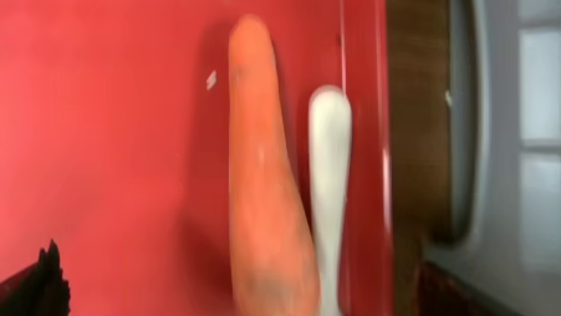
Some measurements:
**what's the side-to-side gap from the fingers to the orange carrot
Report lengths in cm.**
right: 1.4

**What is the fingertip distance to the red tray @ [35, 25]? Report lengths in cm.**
13.0

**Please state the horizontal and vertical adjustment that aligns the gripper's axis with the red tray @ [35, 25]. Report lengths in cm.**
left: 8.1, then up: 4.3

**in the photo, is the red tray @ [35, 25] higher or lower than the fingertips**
higher

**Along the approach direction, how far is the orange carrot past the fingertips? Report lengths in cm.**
4.7

